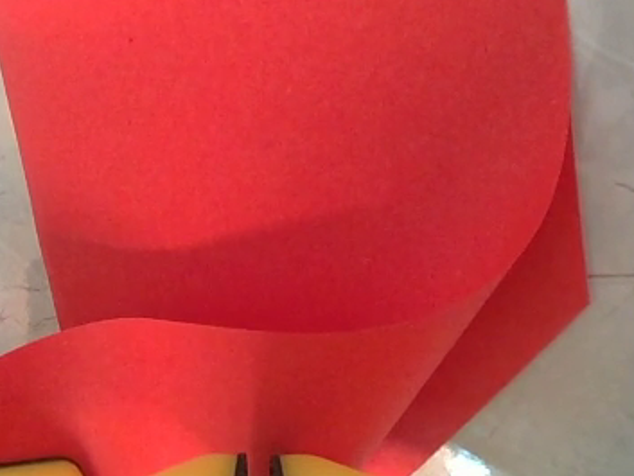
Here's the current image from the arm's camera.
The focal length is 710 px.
1. How far away does the point at (270, 42) sit from the point where this was shot? In mm, please.
99
2. how far is it the point at (372, 70) to the point at (67, 336)
In mm, please.
61
3. Depth comparison between the point at (227, 193) and the point at (545, 223): which is farther?
point at (227, 193)
4. From the camera, how far is the point at (83, 115)? In mm, please.
118
5. Estimate the distance between the camera and the point at (67, 336). In mm, please.
108
6. How far is the point at (372, 70) from where the picture was taken? In mm, please.
93
7. What depth does the camera see the point at (0, 426) at? In mm, please.
111
